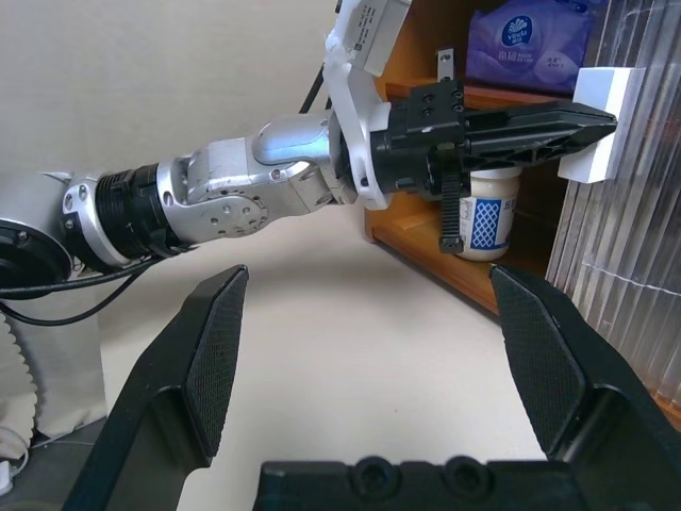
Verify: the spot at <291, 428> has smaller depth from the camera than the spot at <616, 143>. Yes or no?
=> no
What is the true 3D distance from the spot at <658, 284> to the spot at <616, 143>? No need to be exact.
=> 3 in
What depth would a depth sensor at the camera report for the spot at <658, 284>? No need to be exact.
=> 9 in
